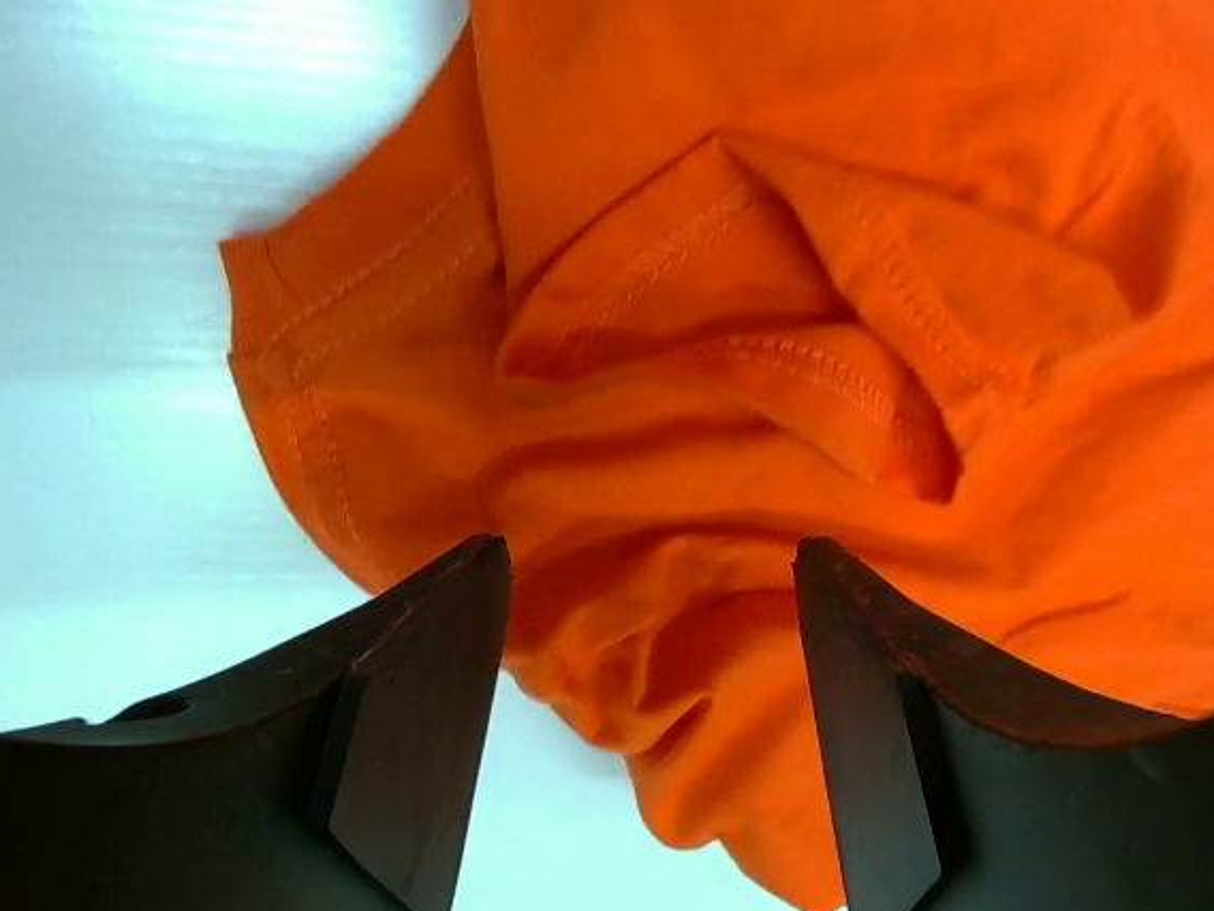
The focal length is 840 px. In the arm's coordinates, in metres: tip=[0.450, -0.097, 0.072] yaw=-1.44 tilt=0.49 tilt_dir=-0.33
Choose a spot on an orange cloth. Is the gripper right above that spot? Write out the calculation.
Orange cloth: pixel (937, 251)
Where the gripper would land: (615, 455)
Offset right in the image ≈ 0.068 m
Offset up in the image ≈ 0.042 m
Image right, in the arm's axes = (cos(yaw), sin(yaw)) = (cos(-1.44), sin(-1.44)) = (0.130, -0.991)
Image up, in the arm's axes = (-sin(yaw), cos(yaw)) = (0.991, 0.130)
Move = offset right * image right + offset up * image up = 0.068 * (0.130, -0.991) + 0.042 * (0.991, 0.130) = (0.050, -0.062) m
Goal = tip + move = (0.450, -0.097) + (0.050, -0.062) = (0.500, -0.159) m
Distance to move = sqrt(0.050^2 + (-0.062)^2) = 0.080 m
Lined up (within 0.02 m)? 0.080 >= 0.02, so no
